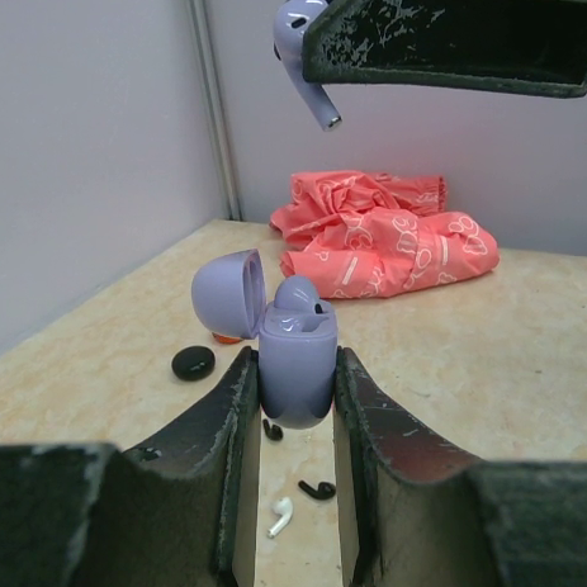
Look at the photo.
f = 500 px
State the lateral offset of the lilac earbud near column 294, row 17 with respect to the gripper tips. Answer: 0.002 m left
whats the distance to the lilac charging case near column 294, row 327 from the gripper fingers Answer: 0.026 m
Range to the lilac earbud near column 294, row 17? Answer: 0.122 m
